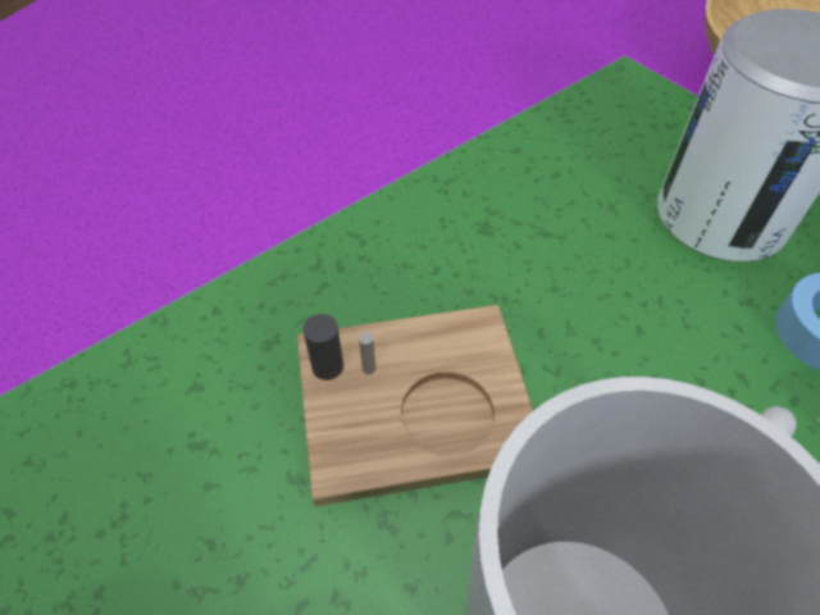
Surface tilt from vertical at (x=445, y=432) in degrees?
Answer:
90°
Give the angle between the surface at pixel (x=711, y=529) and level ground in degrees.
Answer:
88°
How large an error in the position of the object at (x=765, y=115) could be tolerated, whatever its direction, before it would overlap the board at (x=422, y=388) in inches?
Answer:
5 inches
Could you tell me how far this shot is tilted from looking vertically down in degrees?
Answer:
37°
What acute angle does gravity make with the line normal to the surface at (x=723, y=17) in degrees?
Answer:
52°
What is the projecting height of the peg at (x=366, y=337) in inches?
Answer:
1 inch
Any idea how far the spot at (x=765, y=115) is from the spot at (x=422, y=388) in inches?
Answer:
8 inches
